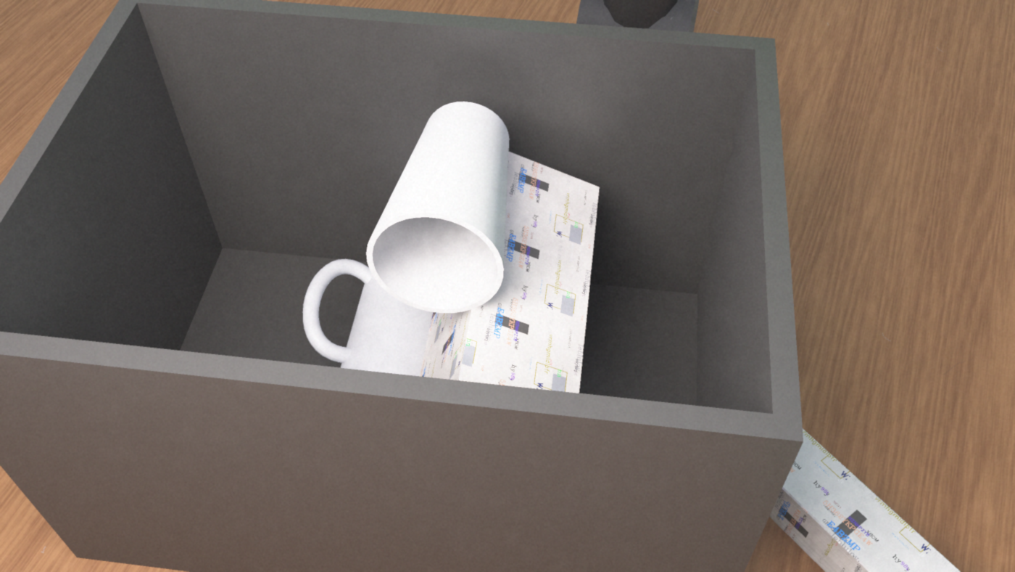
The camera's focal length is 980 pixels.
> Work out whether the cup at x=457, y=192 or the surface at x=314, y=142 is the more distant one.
surface at x=314, y=142
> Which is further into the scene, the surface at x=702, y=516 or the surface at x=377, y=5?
surface at x=377, y=5
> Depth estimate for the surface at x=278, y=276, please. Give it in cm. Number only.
72.1
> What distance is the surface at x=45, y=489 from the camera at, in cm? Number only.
51.5
